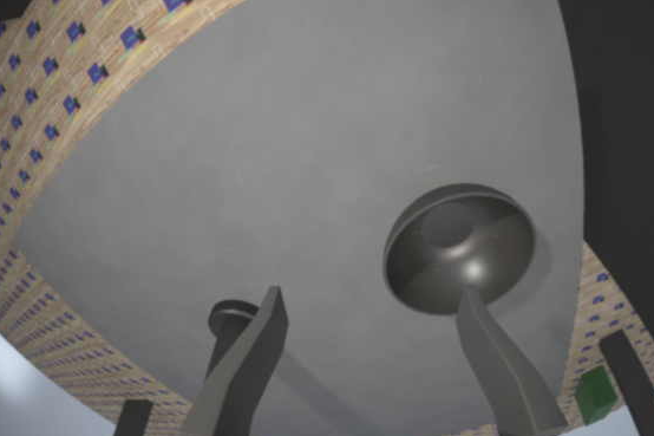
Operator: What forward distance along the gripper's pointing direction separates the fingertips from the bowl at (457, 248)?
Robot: 0.17 metres
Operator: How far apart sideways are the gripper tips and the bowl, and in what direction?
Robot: right 0.09 metres
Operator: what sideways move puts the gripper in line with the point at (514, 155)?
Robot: right 0.14 metres
